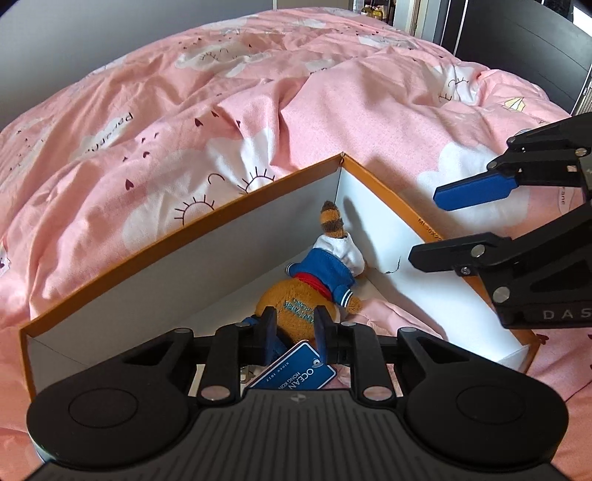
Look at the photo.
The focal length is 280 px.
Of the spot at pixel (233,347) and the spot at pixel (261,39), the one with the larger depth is the spot at pixel (261,39).
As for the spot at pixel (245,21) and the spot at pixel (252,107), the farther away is the spot at pixel (245,21).
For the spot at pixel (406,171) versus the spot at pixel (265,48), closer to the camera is the spot at pixel (406,171).
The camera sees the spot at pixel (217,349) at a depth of 84 millimeters.
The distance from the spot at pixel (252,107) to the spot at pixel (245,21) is 911 millimeters.
